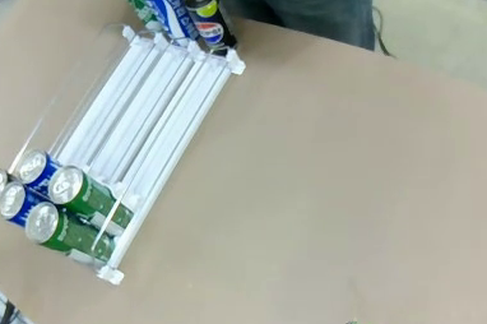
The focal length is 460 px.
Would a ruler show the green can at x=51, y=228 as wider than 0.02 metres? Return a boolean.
True
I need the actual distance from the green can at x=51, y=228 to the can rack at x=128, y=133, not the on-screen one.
Around 0.24 metres
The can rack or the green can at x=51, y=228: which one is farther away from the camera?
The can rack
